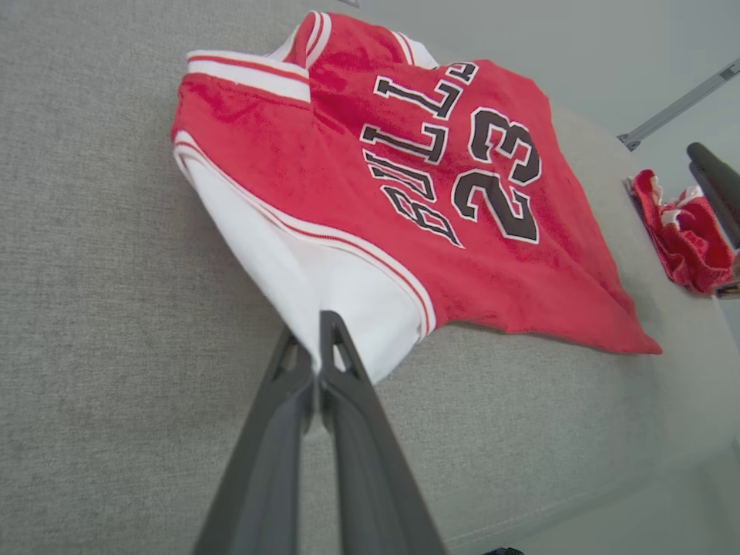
Please verify whether the lens is less than 0.45m from the surface at <650, 83>.
Answer:
Nope.
Is the surface at <200, 390> further away from the camera than the surface at <270, 252>?
Answer:
Yep.
Distance from camera: which is greater, the surface at <630, 465> or the surface at <270, 89>?
Answer:
The surface at <630, 465>.
Find the depth of the surface at <553, 408>.
Answer:
0.278m.
Distance of the surface at <289, 20> from the lens?
Answer:
0.307m.
I'm wondering how far the surface at <270, 89> is from the surface at <200, 390>.
Answer:
0.149m.
how far the surface at <553, 408> from the surface at <650, 83>
Answer:
1.088m.
